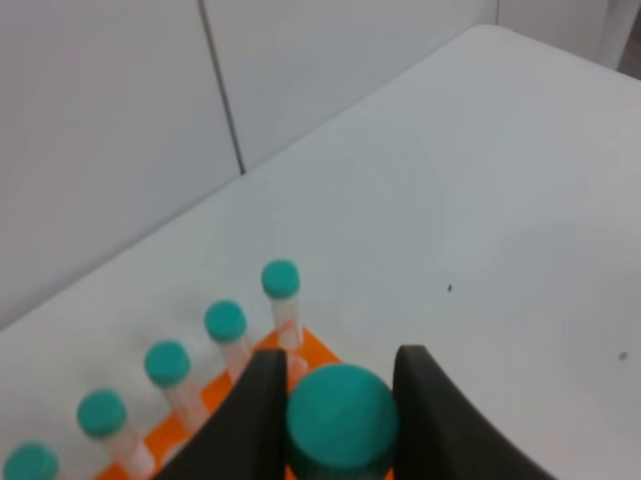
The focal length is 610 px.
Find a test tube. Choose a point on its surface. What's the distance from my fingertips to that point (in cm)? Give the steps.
Where the fingertips would meet: pixel (342, 391), depth ≈ 12.4 cm
Test tube: pixel (341, 425), depth ≈ 10.5 cm
Forward = object depth - fingertip depth = 10.5 - 12.4 = -1.9 cm
Right of the fingertips ≈ -0.1 cm
Down from the fingertips ≈ 0.1 cm
Straight-line distance = √(forward² + right² + down²) = √((-1.9)² + (-0.1)² + 0.1²) = 1.9 cm
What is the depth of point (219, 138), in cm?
50.4
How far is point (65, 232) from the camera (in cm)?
44.7
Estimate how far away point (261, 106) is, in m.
0.519
